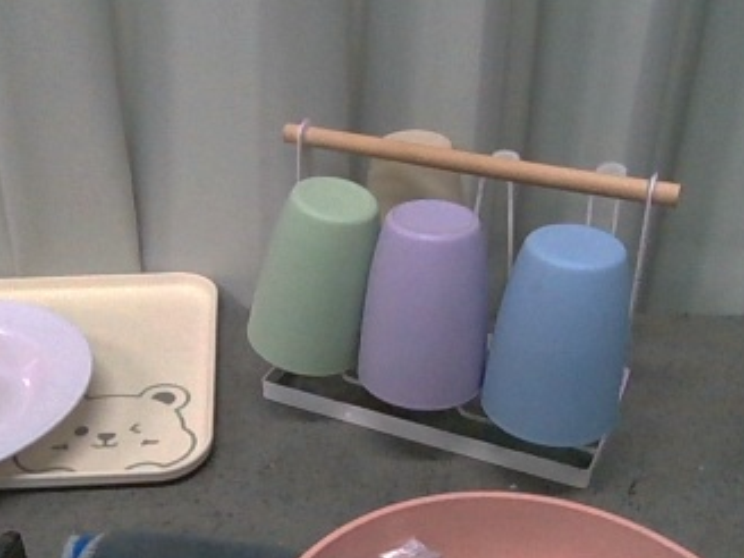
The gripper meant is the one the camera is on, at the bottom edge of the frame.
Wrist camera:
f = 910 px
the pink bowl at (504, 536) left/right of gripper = right
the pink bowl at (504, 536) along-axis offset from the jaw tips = 23 centimetres
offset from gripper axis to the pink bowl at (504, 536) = 8 centimetres right, 20 centimetres down
